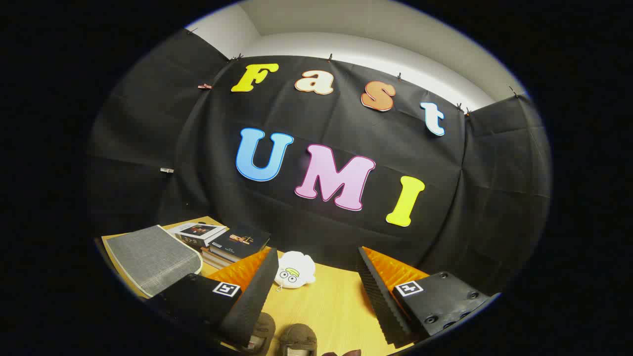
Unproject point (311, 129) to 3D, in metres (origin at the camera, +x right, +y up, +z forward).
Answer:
(-0.053, 0.331, 0.819)

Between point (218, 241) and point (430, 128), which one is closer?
point (218, 241)

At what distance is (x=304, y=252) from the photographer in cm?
83.4

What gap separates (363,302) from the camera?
0.426 m

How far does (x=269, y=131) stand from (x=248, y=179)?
1.087ft

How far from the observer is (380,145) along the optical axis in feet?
2.616

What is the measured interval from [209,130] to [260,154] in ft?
1.499

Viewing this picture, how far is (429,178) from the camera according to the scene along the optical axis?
0.790 metres

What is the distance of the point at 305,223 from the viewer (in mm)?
835

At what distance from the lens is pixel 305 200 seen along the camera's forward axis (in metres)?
0.833

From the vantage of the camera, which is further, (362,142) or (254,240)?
(362,142)

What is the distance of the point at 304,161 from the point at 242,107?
0.603 m

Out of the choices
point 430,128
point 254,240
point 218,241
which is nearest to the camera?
point 218,241

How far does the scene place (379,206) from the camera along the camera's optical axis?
0.811 m

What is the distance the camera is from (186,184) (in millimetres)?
853

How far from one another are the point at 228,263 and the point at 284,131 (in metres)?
0.768

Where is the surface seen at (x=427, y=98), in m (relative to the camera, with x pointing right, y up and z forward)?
(0.716, 0.667, 0.771)

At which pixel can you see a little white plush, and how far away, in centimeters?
(293, 269), 47.8 centimeters
